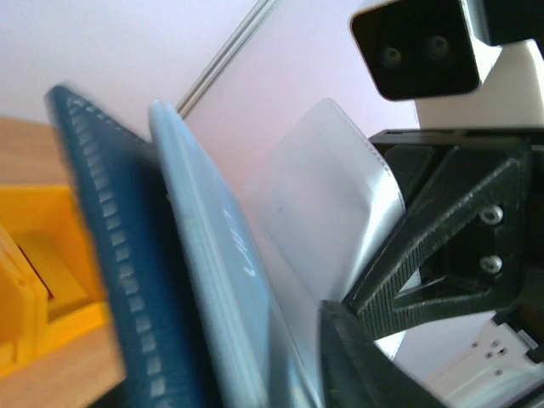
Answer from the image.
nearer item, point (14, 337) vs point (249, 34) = point (14, 337)
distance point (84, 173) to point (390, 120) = 74.5 centimetres
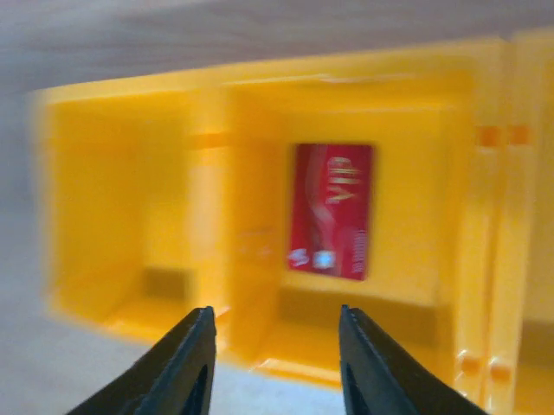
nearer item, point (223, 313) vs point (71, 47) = point (223, 313)
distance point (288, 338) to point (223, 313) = 6.2 centimetres
